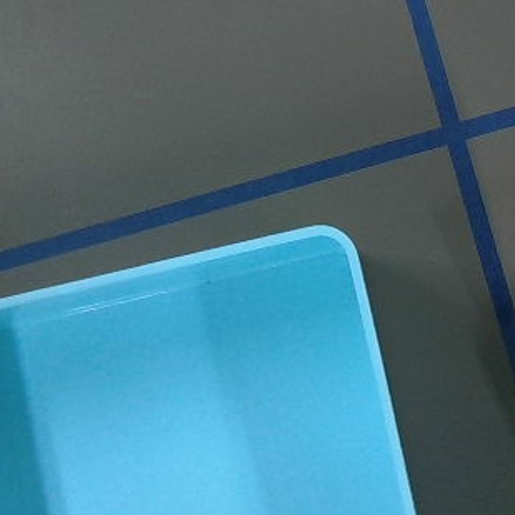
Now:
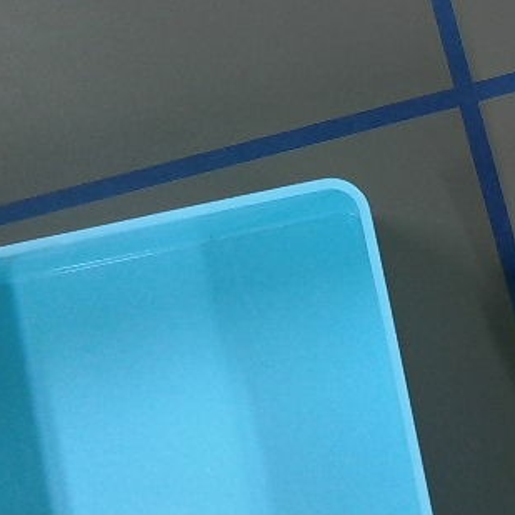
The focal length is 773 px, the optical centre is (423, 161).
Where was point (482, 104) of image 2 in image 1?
[469, 142]
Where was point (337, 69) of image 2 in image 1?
[328, 111]
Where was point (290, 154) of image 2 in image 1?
[283, 195]
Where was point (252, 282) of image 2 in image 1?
[248, 321]
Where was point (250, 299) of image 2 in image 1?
[246, 338]
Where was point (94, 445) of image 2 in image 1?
[95, 486]
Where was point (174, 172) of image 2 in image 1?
[170, 215]
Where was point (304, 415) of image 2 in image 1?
[300, 452]
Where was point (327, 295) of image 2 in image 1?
[321, 333]
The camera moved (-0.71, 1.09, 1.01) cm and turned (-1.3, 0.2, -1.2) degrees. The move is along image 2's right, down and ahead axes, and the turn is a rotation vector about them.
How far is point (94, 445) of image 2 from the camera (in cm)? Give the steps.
Same point in image 1: (95, 486)
Lens distortion: small
Corrected for the turn = (95, 486) rotated by (1.3, -0.2, 1.2) degrees = (88, 459)
Parallax in y = 459 − 445 = 14 px
Pixels from centre = 459 − 161 = 298 px
Depth = (focal length × move down − pixels from centre × move ahead) ÷ parallax = (773 × 1.09 − 298 × 1.01) ÷ 14 = (842.57 − 300.98) ÷ 14 = 541.59 ÷ 14 = 38.7 cm
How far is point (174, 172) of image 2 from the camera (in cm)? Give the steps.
Same point in image 1: (170, 215)
Lens distortion: small
Corrected for the turn = (170, 215) rotated by (1.3, -0.2, 1.2) degrees = (166, 192)
Parallax in y = 192 − 172 = 20 px
Pixels from centre = 192 − 161 = 31 px
Depth = (focal length × move down − pixels from centre × move ahead) ÷ parallax = (773 × 1.09 − 31 × 1.01) ÷ 20 = (842.57 − 31.31) ÷ 20 = 811.26 ÷ 20 = 40.6 cm
